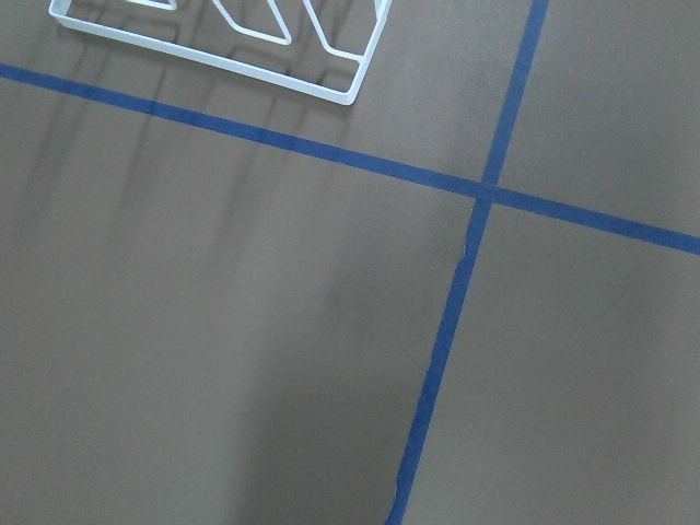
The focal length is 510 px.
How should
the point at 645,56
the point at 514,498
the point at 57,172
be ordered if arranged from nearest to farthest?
the point at 514,498
the point at 645,56
the point at 57,172

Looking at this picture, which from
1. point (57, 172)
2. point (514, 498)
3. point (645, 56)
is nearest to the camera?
point (514, 498)

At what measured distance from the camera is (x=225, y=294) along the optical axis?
321mm

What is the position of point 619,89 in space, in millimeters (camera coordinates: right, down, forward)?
(164, -105, 308)

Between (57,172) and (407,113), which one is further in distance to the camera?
(57,172)

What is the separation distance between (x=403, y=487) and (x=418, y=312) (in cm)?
10.1

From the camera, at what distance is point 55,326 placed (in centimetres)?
33.2

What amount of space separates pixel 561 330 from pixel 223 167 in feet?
0.765

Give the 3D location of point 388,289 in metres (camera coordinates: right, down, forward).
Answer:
(0.023, 0.017, 0.309)

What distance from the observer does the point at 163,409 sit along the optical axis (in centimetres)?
31.5

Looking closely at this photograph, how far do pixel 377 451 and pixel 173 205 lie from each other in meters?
0.203

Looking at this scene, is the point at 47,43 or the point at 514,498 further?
the point at 47,43

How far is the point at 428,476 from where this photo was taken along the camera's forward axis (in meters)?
0.291

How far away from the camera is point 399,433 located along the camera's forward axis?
29.6 centimetres

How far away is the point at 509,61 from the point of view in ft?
1.048

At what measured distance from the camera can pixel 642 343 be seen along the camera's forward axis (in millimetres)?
287

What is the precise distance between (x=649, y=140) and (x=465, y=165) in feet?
0.357

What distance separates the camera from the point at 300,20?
0.341 meters

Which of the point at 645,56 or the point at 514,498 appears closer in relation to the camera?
the point at 514,498

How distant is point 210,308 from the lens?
32.1 centimetres

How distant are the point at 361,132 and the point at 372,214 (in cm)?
5.4

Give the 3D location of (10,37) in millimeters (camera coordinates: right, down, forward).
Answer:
(-250, -164, 368)

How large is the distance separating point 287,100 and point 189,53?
7.7 centimetres
